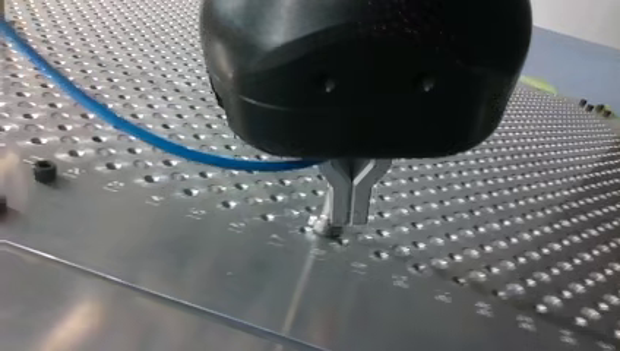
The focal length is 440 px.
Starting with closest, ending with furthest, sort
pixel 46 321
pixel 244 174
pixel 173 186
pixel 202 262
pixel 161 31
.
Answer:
1. pixel 46 321
2. pixel 202 262
3. pixel 173 186
4. pixel 244 174
5. pixel 161 31

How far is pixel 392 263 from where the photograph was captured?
0.216 meters

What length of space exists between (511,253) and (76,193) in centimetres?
22.9

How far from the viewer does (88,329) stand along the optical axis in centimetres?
14.1

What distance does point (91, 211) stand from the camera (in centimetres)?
18.9

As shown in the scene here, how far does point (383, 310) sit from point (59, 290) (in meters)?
0.122

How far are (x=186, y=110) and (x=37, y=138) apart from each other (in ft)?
0.322

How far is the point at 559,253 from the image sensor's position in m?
0.273

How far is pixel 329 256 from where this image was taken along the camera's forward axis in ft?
0.683

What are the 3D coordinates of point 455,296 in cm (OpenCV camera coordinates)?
(6.6, 5.2, 20.8)

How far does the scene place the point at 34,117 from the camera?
0.244 m

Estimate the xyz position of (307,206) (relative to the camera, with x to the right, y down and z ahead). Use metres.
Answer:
(-0.003, 0.012, 0.240)

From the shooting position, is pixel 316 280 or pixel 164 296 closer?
pixel 164 296

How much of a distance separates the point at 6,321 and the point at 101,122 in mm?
148

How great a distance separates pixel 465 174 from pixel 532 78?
0.667 meters

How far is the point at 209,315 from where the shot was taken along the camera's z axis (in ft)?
0.523

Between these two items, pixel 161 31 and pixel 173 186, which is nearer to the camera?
pixel 173 186

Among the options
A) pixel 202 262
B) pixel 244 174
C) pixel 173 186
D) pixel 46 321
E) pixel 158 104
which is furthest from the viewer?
pixel 158 104

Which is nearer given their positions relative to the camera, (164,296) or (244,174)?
(164,296)

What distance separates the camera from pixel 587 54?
1082 mm

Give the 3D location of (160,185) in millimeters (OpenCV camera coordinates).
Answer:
(-76, 0, 220)

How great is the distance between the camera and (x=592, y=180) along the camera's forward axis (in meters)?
0.416

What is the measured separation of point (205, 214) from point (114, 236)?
1.66 inches
